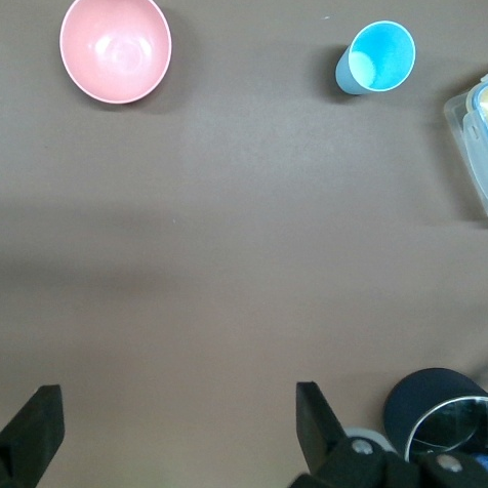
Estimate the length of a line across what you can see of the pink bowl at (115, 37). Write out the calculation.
Physical size ≈ 13.3 cm
Edges: (61, 49), (170, 49)
Size in the image = 170 − 61 = 109 px
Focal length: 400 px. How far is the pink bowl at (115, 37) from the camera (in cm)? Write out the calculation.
Distance from the camera = focal length × physical size / size in the image = 400 × 13.3 / 109 = 48.8 cm
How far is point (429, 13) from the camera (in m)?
0.51
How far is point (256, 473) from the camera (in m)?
0.64
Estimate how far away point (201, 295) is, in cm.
58.7
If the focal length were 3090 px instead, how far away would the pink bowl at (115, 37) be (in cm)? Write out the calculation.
Distance from the camera = focal length × physical size / size in the image = 3090 × 13.3 / 109 = 377.0 cm
